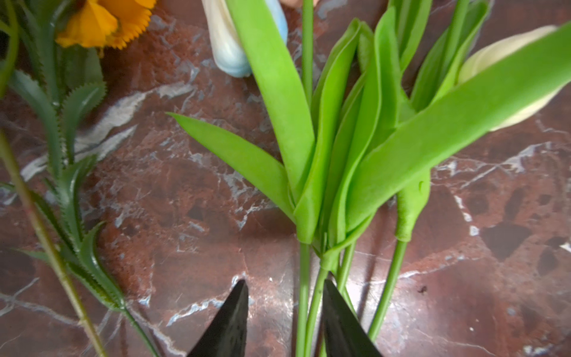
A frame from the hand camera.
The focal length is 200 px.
Operator: camera to the spot at pixel [434, 195] longer than camera to the orange bloom at pixel [105, 21]?
(A) No
(B) Yes
Robot: B
Operator: Distance from camera to the spot at pixel [501, 319] minus distance to the spot at pixel [370, 201]: what is it?
(A) 2 inches
(B) 3 inches
Robot: A
Operator: Give the depth of the spot at pixel [50, 167] relative to the camera.
(A) 13 inches
(B) 25 inches
(C) 7 inches
(D) 4 inches
Robot: D
Operator: Work out how much farther the spot at pixel [189, 40] lies from the camera than the spot at pixel [264, 75] does.
(A) 2 inches
(B) 1 inch
Robot: B
Operator: camera to the spot at pixel [214, 48] distance pls
(A) 3 inches
(B) 10 inches
(C) 7 inches
(D) 5 inches
Robot: A
Operator: So how far is the orange bloom at pixel [105, 21] from the spot at pixel [50, 167]?
(A) 3 inches
(B) 1 inch
Robot: A
Operator: Estimate how far the spot at pixel [501, 319] lies from the spot at pixel [189, 40] in the physical scene.
(A) 5 inches
(B) 10 inches
Robot: B
